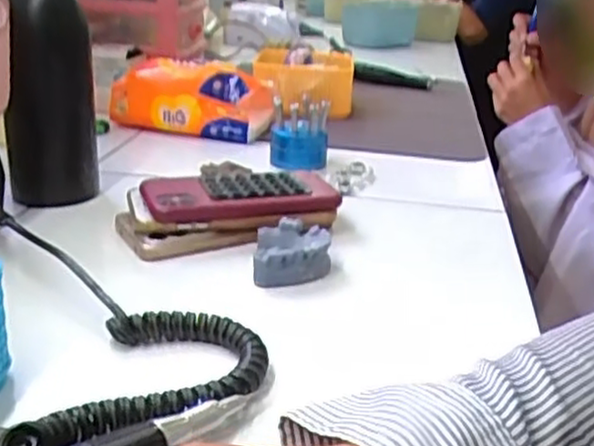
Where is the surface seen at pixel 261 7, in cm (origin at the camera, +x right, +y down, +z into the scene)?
(-6.5, -39.9, 133.9)

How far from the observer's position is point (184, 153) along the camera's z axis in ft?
2.620

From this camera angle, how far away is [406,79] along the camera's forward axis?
1121 millimetres

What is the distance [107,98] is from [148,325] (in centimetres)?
46.3

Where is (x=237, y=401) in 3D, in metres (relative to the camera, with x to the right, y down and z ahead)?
(-0.029, 0.088, 0.362)

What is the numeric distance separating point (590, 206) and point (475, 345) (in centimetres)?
26.0

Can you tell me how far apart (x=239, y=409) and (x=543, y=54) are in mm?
827

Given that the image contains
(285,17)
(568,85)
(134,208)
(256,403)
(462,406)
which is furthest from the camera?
(285,17)

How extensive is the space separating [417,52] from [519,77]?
519mm

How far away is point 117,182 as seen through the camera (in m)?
0.687

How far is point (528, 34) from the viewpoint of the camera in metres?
0.985

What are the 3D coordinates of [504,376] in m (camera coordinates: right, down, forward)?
(0.087, 0.064, 0.303)

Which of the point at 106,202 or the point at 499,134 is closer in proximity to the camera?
the point at 106,202

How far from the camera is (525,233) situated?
103.5 centimetres

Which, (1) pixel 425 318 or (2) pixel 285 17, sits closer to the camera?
(1) pixel 425 318

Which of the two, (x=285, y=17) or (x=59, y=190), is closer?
(x=59, y=190)

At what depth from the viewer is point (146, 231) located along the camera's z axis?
0.530m

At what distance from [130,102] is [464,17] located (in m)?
1.061

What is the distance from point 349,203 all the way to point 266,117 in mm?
192

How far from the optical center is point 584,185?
3.021 feet

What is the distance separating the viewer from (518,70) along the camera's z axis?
0.950 m

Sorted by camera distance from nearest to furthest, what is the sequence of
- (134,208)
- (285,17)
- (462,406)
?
(462,406)
(134,208)
(285,17)

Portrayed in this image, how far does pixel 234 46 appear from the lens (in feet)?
4.444
